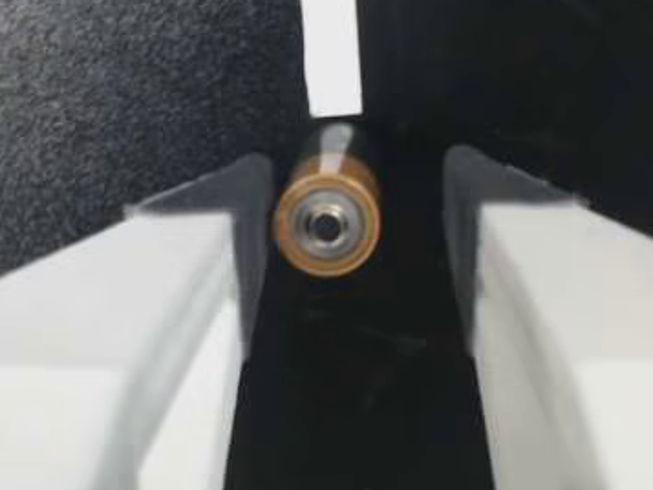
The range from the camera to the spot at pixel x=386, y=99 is 0.194 m.
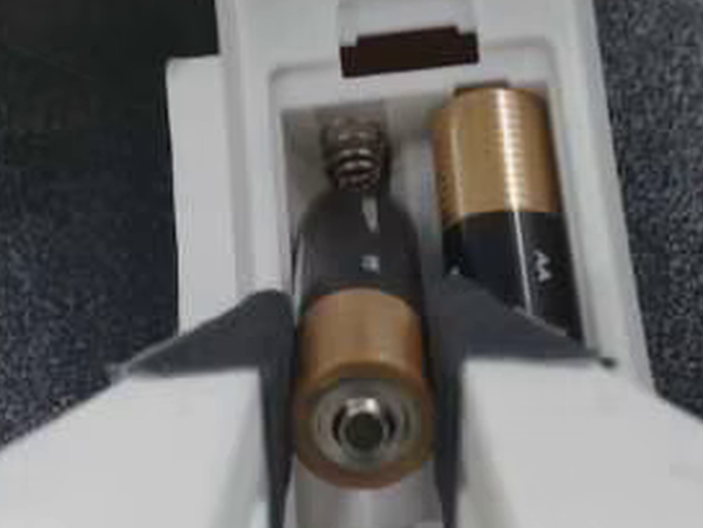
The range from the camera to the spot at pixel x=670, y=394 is 0.194 m.
